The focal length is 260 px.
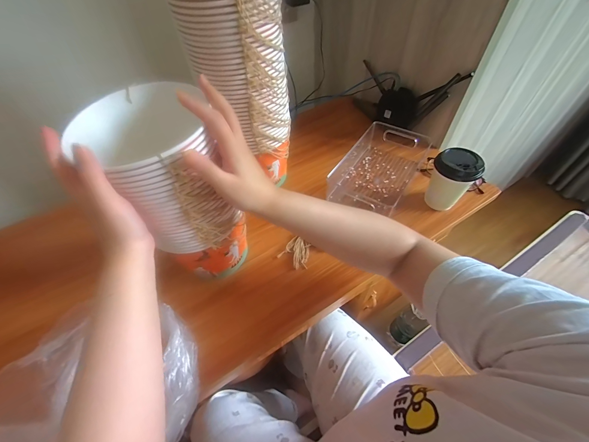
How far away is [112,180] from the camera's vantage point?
26.9 cm

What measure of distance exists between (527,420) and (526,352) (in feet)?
0.17

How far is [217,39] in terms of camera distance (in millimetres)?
381

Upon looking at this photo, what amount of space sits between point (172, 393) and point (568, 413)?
401 mm

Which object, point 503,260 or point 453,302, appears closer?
point 453,302

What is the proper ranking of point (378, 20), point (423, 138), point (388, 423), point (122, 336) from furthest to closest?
point (378, 20)
point (423, 138)
point (388, 423)
point (122, 336)

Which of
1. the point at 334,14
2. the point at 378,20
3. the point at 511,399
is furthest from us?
the point at 334,14

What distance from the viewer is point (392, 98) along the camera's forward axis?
0.73 m

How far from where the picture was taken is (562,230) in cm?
93.3

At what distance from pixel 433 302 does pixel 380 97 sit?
648mm

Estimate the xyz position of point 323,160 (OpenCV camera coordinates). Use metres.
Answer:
(0.093, -0.192, 0.840)

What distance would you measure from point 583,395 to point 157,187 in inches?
15.77

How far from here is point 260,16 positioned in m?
0.36

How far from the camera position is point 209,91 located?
0.31m

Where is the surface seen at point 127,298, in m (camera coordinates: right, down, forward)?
(-0.172, 0.079, 0.270)

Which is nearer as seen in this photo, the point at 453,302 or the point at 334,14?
the point at 453,302

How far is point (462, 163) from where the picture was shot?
0.50 metres

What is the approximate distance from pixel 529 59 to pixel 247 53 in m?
0.76

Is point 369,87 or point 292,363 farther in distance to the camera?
point 292,363

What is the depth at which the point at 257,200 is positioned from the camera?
33.5 cm

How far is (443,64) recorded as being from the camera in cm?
59.5

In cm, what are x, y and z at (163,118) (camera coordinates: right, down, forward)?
(-18.0, -14.0, 36.0)

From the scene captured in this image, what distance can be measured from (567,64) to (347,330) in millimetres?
1064
